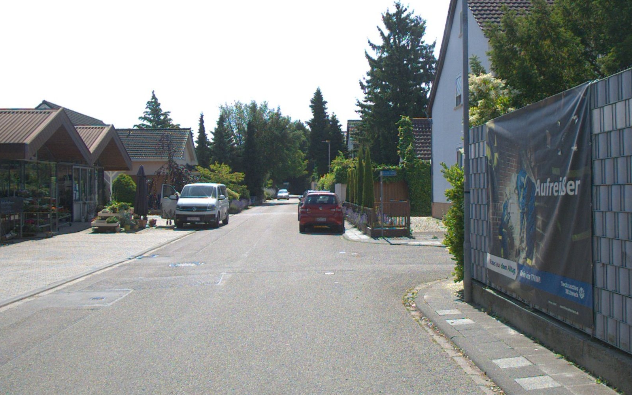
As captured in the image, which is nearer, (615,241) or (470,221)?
(615,241)

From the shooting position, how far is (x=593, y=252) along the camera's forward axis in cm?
539

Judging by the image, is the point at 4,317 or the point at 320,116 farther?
the point at 320,116

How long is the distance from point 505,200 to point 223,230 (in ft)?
65.1

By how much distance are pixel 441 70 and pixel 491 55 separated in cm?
1831

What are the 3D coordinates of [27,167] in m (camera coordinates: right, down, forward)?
(-11.66, -1.16, 26.19)

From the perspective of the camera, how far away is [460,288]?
10.1 metres

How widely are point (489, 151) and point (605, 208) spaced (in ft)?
9.95

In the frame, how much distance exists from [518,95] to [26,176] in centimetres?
2158

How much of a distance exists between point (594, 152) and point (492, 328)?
7.99 feet

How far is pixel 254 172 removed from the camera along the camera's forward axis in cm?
7084

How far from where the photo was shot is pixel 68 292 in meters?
10.9

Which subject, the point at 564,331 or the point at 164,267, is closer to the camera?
the point at 564,331

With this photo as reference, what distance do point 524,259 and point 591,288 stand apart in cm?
163

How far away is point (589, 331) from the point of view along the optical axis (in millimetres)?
5537

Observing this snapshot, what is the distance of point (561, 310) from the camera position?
598 cm

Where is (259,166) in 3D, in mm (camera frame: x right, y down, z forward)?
(-6238, -3271, 71394)

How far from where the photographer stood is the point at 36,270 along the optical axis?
14.2 metres

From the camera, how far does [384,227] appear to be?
71.0ft

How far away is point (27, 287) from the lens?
11.4 m

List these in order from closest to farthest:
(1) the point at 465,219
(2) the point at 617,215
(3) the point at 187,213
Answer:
(2) the point at 617,215, (1) the point at 465,219, (3) the point at 187,213

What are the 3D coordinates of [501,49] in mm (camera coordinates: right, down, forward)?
(3099, -2363, 10558)

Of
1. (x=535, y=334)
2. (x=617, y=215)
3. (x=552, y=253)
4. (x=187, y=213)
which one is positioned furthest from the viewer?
(x=187, y=213)
